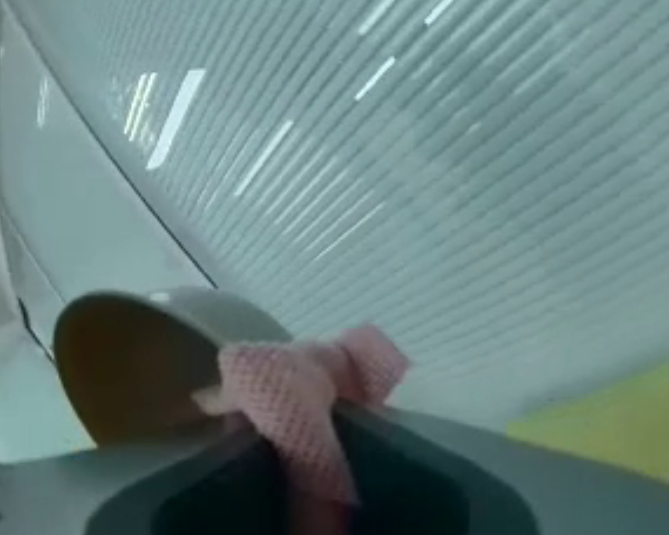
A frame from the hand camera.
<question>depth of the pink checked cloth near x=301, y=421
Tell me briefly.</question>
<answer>Somewhere near 9.8 cm.</answer>
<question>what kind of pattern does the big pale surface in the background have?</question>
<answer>thin parallel lines</answer>
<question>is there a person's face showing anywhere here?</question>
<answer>no, there isn't</answer>
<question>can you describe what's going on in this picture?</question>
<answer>a dark gripper at the bottom of the view is holding a piece of pink cloth, with a round, hollow brownish item just beside it. behind them is a pale, shiny surface, and there's a patch of yellow off to the right.</answer>
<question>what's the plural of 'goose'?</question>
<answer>geese</answer>
